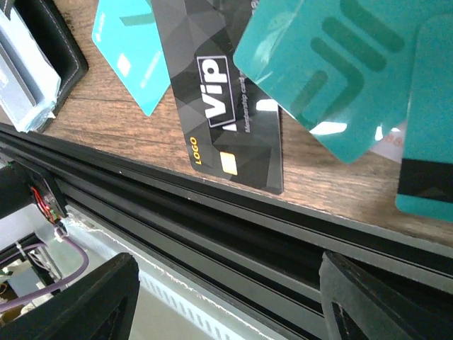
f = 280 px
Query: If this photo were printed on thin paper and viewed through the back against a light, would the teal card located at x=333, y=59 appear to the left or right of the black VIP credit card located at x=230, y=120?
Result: left
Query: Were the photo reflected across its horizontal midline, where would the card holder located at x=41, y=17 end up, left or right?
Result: left
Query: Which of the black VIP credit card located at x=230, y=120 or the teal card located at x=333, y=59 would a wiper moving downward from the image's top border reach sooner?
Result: the teal card
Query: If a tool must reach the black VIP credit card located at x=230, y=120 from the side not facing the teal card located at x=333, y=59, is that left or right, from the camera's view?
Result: left
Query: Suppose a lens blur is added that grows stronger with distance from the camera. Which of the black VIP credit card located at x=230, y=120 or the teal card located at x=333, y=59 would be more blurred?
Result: the black VIP credit card
